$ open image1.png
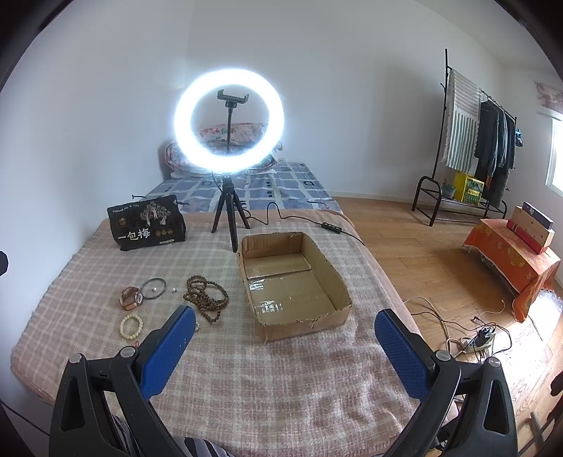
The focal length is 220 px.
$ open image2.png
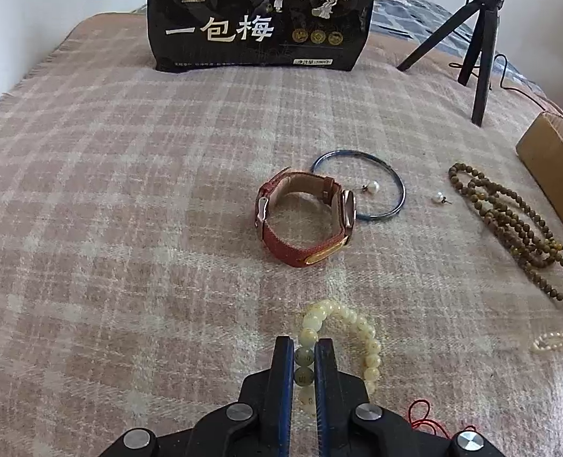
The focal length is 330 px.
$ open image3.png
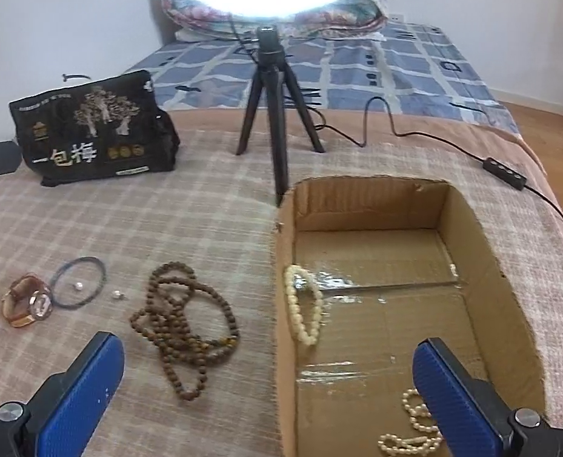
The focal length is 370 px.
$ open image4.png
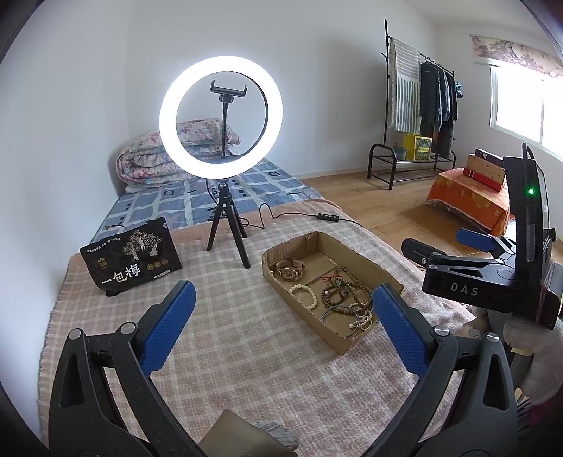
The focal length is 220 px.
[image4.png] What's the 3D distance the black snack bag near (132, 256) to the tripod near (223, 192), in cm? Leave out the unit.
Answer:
26.7
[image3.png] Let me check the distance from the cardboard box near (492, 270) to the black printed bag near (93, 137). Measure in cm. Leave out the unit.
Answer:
49.5
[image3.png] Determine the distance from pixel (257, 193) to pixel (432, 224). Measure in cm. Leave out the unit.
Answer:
20.6
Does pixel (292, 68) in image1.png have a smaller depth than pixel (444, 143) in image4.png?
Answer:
Yes.
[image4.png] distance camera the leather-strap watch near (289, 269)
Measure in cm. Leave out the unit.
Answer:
44.5
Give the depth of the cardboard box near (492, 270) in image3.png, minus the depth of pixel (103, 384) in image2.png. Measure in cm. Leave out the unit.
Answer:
13.7
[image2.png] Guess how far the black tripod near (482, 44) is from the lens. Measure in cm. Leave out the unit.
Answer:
30.2
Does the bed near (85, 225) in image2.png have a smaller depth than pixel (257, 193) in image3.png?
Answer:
Yes.
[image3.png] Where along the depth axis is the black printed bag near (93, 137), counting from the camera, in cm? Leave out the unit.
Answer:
45.6
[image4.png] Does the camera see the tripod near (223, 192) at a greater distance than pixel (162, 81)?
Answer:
No.
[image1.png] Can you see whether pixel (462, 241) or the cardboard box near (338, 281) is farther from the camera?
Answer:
pixel (462, 241)
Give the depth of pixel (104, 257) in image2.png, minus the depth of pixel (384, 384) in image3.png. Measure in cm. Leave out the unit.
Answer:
-8.4
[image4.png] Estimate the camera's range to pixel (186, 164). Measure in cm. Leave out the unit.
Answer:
38.2
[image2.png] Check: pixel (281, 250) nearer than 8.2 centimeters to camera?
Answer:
No.
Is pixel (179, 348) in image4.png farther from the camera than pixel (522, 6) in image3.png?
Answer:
No.
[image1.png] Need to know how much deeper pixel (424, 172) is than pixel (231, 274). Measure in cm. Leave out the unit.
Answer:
133.7
